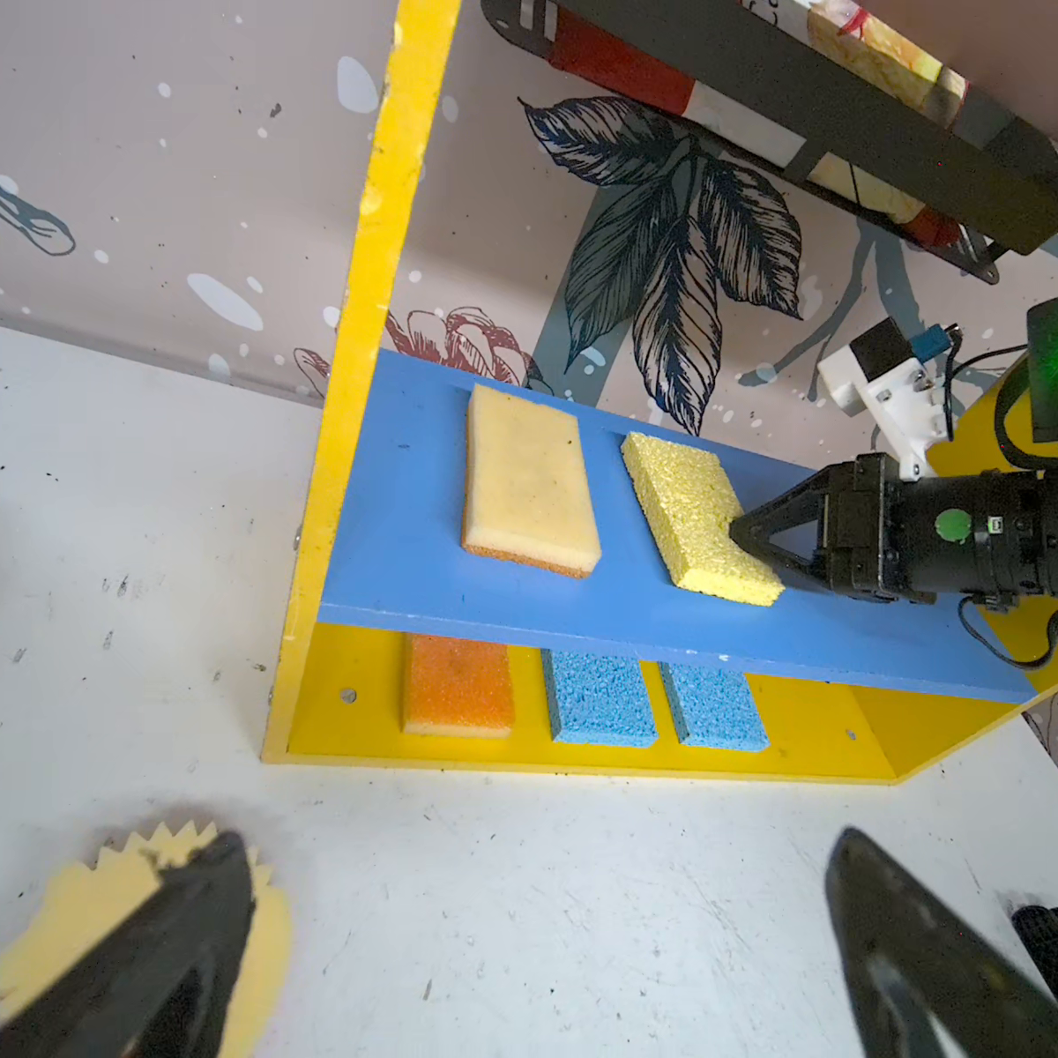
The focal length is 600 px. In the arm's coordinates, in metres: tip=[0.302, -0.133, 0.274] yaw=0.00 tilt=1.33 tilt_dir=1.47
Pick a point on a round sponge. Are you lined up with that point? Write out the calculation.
Round sponge: at (77, 926)
Going straight down, the gripper lands: below the picture
Gap right in the picture ≈ -0.103 m
Gap up in the picture ≈ 0.042 m
Picture right, in the arm's axes = (cos(yaw), sin(yaw)) = (cos(0.00), sin(0.00)) = (1.000, 0.000)
Picture up, in the arm's axes = (-sin(yaw), cos(yaw)) = (0.000, 1.000)
Move = gap right × picture right + gap up × picture up = -0.103 × (1.000, 0.000) + 0.042 × (0.000, 1.000) = (-0.103, 0.042) m
Goal = tip + move = (0.302, -0.133) + (-0.103, 0.042) = (0.199, -0.091) m
Length of the move = √((-0.103)² + 0.042²) = 0.111 m
Lined up (within 0.02 m)? 0.111 ≥ 0.02, so no
